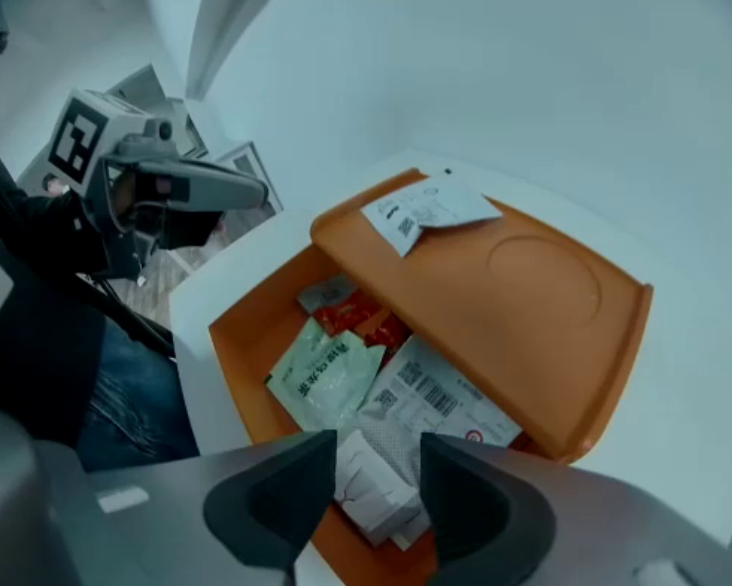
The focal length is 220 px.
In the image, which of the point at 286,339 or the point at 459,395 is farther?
the point at 286,339

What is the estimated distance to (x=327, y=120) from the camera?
2.297 feet

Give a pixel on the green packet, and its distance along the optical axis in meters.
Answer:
[328, 370], 0.170 meters

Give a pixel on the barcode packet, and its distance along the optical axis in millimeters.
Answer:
(440, 392), 140 millimeters

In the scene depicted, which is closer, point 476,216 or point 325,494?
point 325,494

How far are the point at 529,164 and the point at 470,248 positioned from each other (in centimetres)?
33.4

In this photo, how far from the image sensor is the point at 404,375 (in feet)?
0.50

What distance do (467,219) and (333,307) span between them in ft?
0.45

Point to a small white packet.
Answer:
(367, 495)

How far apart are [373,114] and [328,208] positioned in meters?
0.38

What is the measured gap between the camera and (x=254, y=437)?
11.6cm

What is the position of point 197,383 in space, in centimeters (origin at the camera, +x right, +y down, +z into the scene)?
(-19.6, 9.8, 21.5)

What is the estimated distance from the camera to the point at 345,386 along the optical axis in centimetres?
15.9

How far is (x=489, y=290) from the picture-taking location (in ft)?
0.41

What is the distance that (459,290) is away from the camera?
131mm

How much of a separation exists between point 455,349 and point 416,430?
6.9cm

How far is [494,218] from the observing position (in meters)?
0.16

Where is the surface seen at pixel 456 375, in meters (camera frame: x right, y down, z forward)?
(0.063, 0.056, 0.140)

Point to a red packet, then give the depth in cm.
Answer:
(345,313), 20.4 cm

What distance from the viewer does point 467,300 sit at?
0.12 meters

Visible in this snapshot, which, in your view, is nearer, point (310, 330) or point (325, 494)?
point (325, 494)
